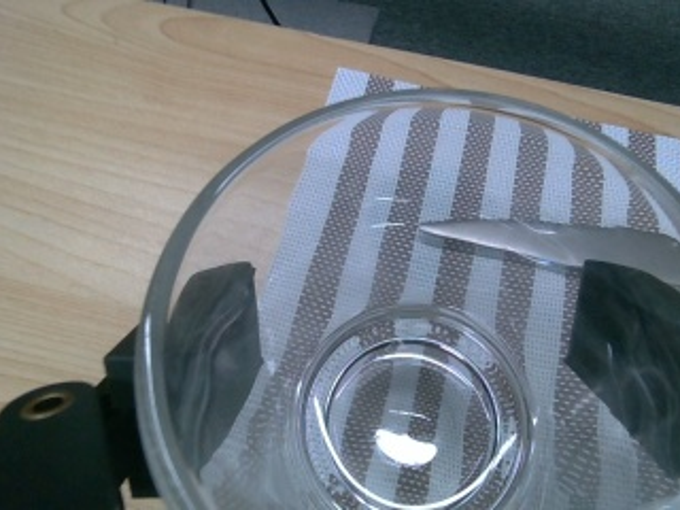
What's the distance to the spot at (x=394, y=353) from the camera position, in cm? 14.6
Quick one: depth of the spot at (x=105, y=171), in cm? 18.8
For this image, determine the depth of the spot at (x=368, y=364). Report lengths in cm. 14.4
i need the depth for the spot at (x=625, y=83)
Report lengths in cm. 106.2
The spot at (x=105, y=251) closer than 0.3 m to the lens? Yep.
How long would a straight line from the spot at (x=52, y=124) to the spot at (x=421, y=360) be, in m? 0.176
